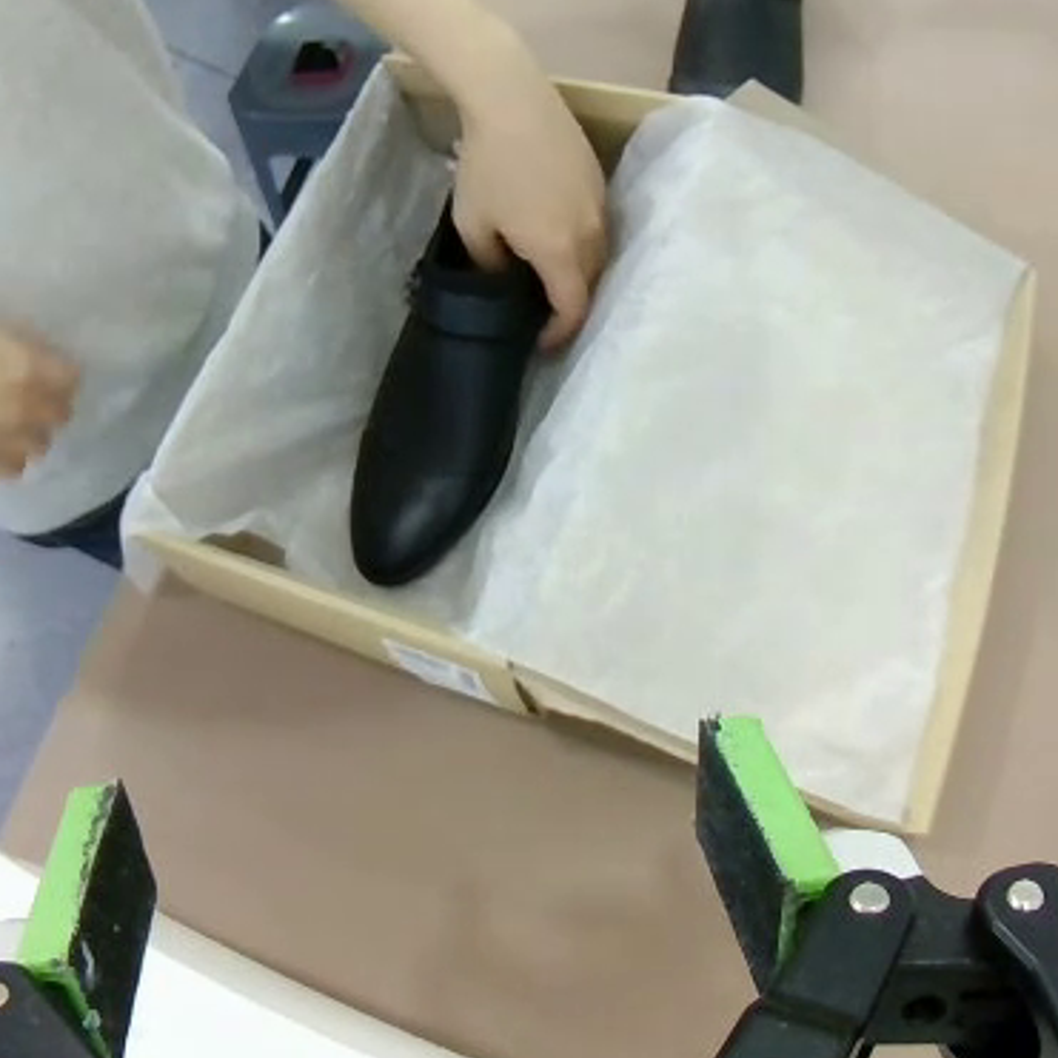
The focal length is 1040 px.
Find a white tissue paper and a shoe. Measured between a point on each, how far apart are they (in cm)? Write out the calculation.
White tissue paper: pixel (725, 523), depth ≈ 46.9 cm
Shoe: pixel (434, 457), depth ≈ 56.1 cm
Difference across the image ≈ 13.7 cm
Depth difference = 56.1 − 46.9 = 9.2 cm
Straight-line distance = √(difference across the image² + depth difference²) = √(13.7² + 9.2²) = 16.5 cm
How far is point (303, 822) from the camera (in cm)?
54.1
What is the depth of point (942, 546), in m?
0.499
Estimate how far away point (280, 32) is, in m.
1.565
